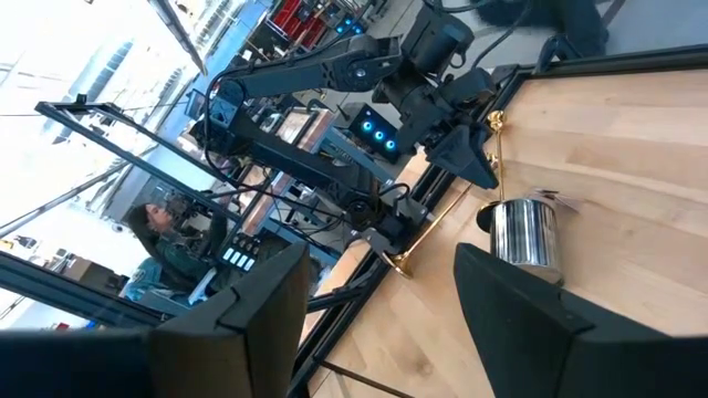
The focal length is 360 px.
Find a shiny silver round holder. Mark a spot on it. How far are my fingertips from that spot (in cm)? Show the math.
Where the fingertips would meet: at (387, 258), depth ~ 10.9 cm
Shiny silver round holder: at (517, 220), depth ~ 41.1 cm
Forward = object depth - fingertip depth = 41.1 - 10.9 = 30.2 cm
Right of the fingertips ~ 17.8 cm
Down from the fingertips ~ 0.8 cm
Distance = sqrt(forward**2 + right**2 + down**2) = sqrt(30.2**2 + 17.8**2 + 0.8**2) = 35.1 cm
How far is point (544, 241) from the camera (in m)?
0.393
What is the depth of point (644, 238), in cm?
36.2
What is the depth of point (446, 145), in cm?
44.0
